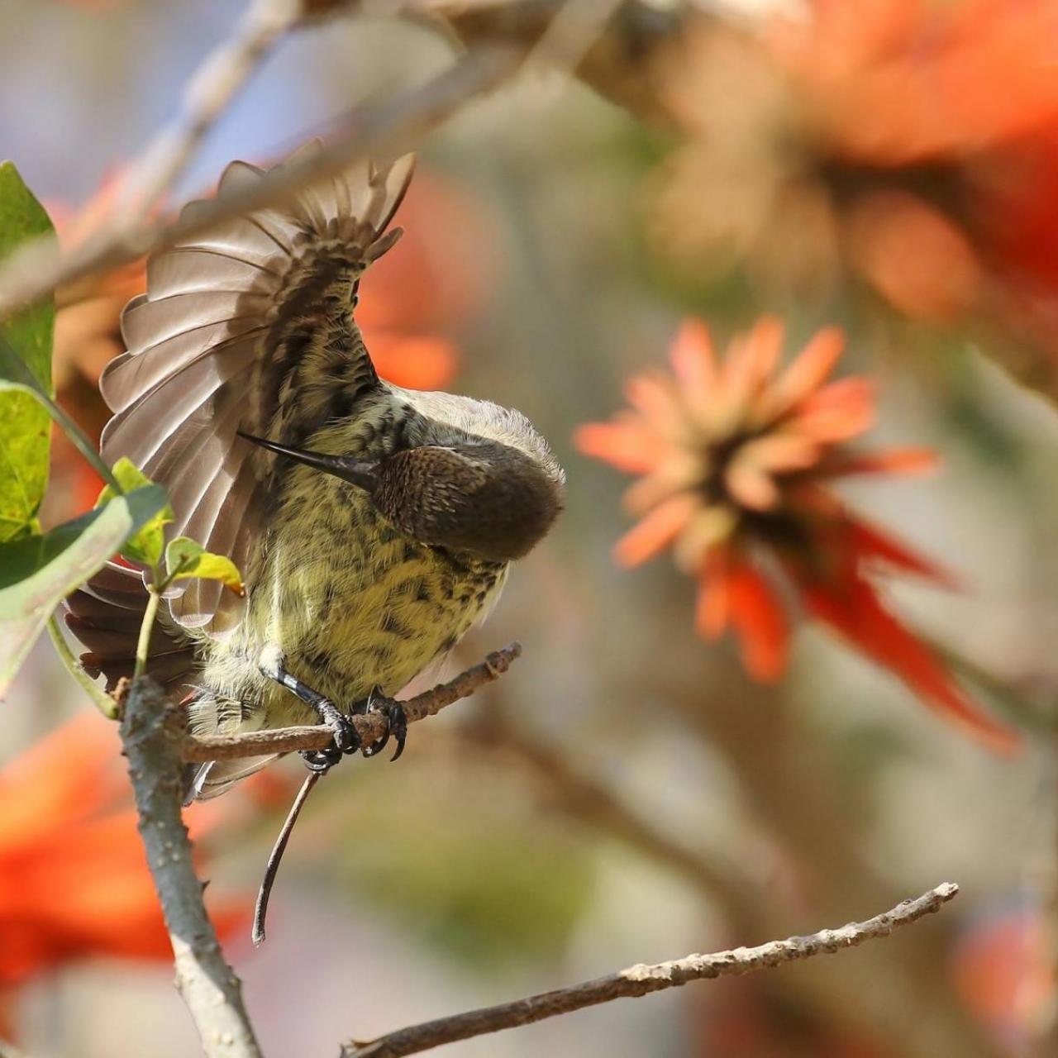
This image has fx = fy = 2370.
the bird at (304,479) camera range ... 0.31 meters
the point at (1050,189) camera range ... 0.30 meters
the point at (445,5) camera range ... 0.28 meters
the orange flower at (770,502) camera range ... 0.31 meters
the point at (403,601) camera range ... 0.31 meters
the point at (240,501) camera range ... 0.31 meters
Euclidean the orange flower at (770,502)–the bird at (304,479) ... 0.06 meters
